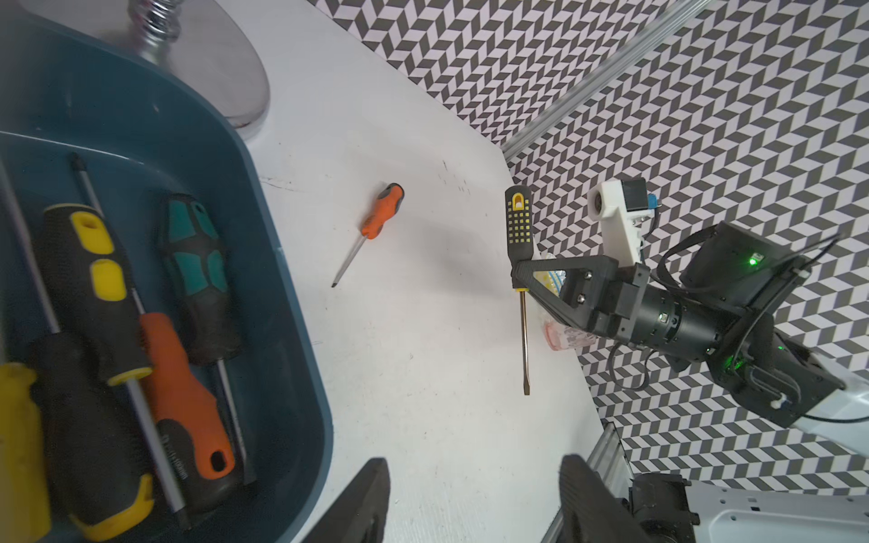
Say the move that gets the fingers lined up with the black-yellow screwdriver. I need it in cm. Right: 6.0 centimeters; up: 1.0 centimeters
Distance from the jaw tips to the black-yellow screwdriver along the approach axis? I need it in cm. 22.8 centimeters
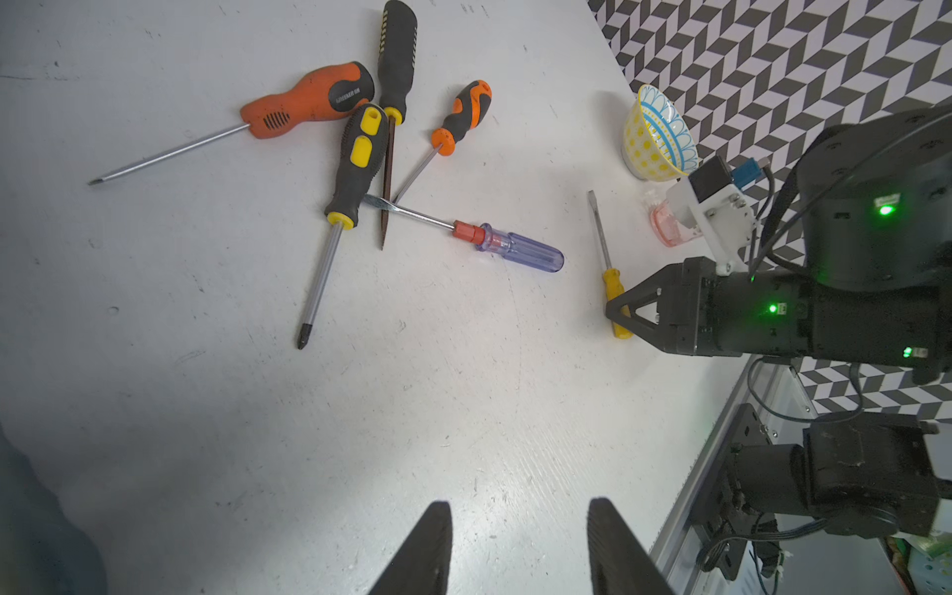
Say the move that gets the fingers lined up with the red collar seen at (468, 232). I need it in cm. Left: 2.4 centimeters; up: 2.7 centimeters
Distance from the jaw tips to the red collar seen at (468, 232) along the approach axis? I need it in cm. 19.0 centimeters
